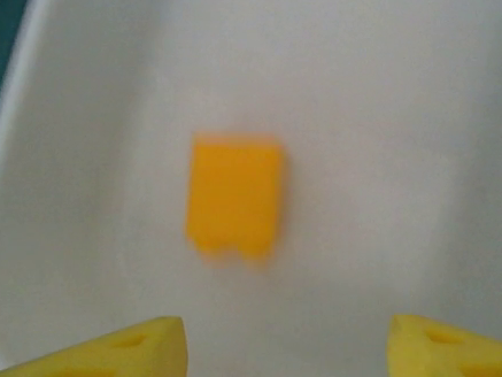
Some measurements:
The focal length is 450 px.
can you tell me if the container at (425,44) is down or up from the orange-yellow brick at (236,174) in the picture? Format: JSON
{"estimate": "up"}
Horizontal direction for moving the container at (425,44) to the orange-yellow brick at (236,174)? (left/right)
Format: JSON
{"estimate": "left"}
